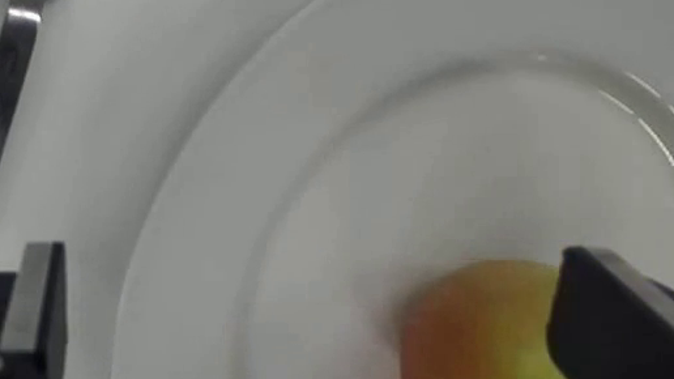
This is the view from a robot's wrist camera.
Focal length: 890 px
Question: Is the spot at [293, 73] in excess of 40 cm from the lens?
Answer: no

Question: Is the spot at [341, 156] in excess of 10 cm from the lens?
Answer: yes

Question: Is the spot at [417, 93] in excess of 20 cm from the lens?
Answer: yes

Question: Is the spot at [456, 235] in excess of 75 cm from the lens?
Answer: no

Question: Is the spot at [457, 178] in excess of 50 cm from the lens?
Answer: no

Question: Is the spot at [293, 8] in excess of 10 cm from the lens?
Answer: yes

